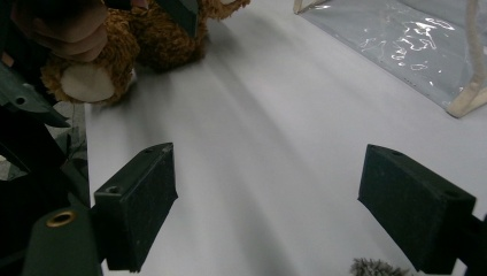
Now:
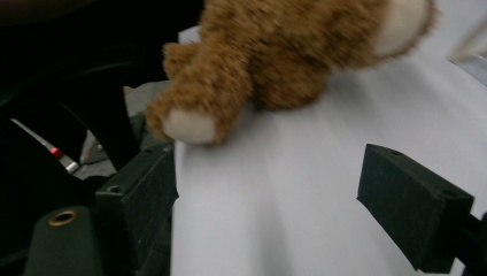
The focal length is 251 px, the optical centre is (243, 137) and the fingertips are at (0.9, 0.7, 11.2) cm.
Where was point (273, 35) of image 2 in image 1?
out of view
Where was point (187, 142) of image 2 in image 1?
[91, 101]
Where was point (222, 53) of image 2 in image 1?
[104, 18]
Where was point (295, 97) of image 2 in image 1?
[180, 52]
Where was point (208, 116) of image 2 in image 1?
[102, 71]
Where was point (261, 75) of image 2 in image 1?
[146, 36]
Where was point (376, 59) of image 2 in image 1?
[227, 8]
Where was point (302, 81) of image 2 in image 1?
[183, 37]
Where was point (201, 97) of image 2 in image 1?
[91, 52]
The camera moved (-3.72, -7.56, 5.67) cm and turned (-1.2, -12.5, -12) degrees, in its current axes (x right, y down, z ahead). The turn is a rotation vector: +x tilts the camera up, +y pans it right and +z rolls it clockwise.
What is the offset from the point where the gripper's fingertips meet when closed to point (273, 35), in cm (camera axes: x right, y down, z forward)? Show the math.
Same point in image 1: out of view, so can't triangulate
Depth by eye ≈ 21.5 cm
Right of the camera ≈ 2.6 cm
Down from the camera ≈ -8.9 cm
Offset = (right, down, depth) - fingertips = (2.6, -8.9, 21.5) - (0.9, 0.7, 11.2) = (1.7, -9.6, 10.3) cm
If I closed now, would that point be between the fingertips? no
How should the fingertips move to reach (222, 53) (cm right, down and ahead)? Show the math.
Same point in image 1: (104, 18)
Lens distortion: small
Corrected for the turn = (104, 18) rotated by (1.2, 12.5, 12) degrees = (193, 2)
Parallax in y = 2 - 53 = -51 px
Pixels from centre = 2 - 137 = -135 px
Depth = (focal length × move down - pixels from centre × move ahead) / parallax = (251 × (-7.56) - (-135) × 5.67) / (-51) = (-1897.56 - (-765.45)) / (-51) = -1132.11 / (-51) = 22.2 cm
Right of the camera = (x - centre x) × depth / focal length = (222 - 243) × 22.2 / 251 = -1.9 cm
Down from the camera = (y - centre y) × depth / focal length = (53 - 137) × 22.2 / 251 = -7.4 cm
Offset = (right, down, depth) - fingertips = (-1.9, -7.4, 22.2) - (0.9, 0.7, 11.2) = (-2.8, -8.1, 11.0) cm
If I closed now, would that point be between the fingertips? no
